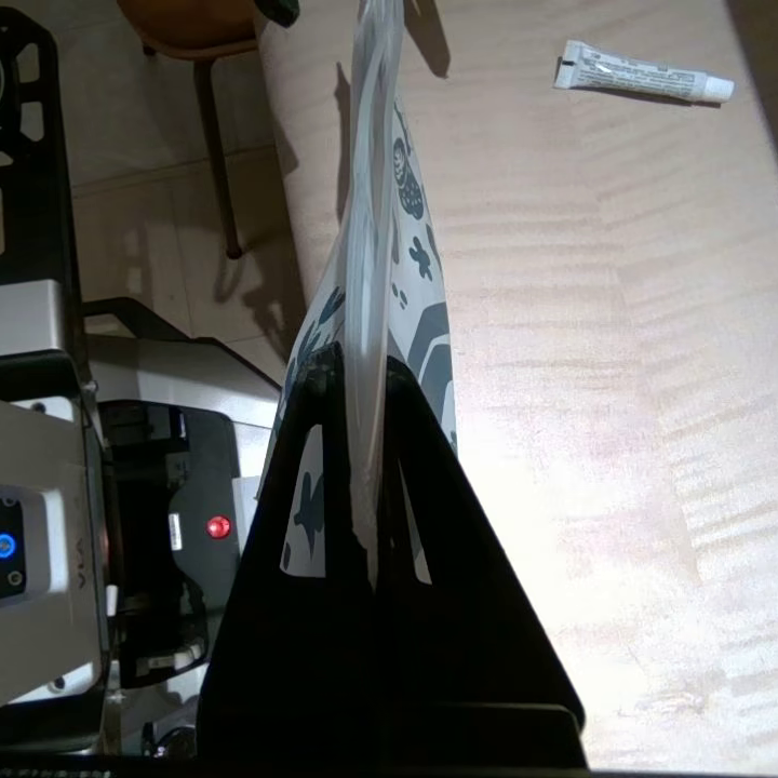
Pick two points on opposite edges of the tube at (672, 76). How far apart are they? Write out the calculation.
Physical span ≈ 7.6 cm
Endpoints: (558, 63), (734, 84)
Apparent span = √((734 - 558)² + (84 - 63)²) = 177 px
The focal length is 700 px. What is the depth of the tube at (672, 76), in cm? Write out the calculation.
Depth = focal length × physical span / apparent span = 700 × 7.6 / 177 = 30.1 cm
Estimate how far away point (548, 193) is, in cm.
31.1
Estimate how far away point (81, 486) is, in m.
0.478
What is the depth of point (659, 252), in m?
0.304
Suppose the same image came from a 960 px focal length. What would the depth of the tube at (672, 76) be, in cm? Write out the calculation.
Depth = focal length × physical span / apparent span = 960 × 7.6 / 177 = 41.2 cm
